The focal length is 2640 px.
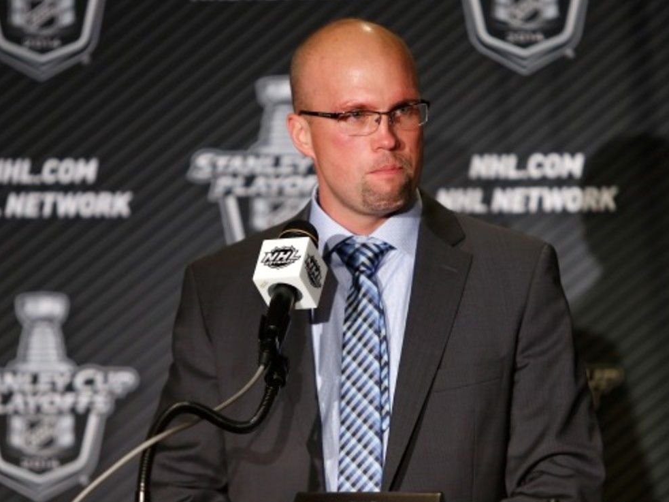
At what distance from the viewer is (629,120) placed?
8037 mm

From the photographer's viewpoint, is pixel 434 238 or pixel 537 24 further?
pixel 537 24

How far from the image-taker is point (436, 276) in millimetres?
5990

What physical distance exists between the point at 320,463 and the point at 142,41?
3021 millimetres

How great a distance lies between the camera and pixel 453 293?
594 centimetres

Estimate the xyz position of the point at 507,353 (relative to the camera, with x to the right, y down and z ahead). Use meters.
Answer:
(0.38, 0.23, 5.84)

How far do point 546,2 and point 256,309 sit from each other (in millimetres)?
2300

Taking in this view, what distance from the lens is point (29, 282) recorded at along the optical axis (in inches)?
326

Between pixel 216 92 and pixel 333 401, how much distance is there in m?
2.70

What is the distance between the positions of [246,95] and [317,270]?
338 cm

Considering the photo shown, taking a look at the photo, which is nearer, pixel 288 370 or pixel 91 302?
pixel 288 370

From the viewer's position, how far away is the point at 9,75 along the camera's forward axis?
27.9 ft

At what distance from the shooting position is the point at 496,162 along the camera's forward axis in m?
8.08

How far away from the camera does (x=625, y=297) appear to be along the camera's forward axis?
7944mm

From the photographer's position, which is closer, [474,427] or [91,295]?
[474,427]

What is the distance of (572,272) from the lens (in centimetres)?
802

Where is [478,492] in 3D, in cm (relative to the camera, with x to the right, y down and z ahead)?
(31, 53, 574)

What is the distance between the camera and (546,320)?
5.92m

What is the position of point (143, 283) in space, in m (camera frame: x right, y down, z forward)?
(-0.60, 0.10, 8.27)

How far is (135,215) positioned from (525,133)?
4.12ft

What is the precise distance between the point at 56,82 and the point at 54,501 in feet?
4.45
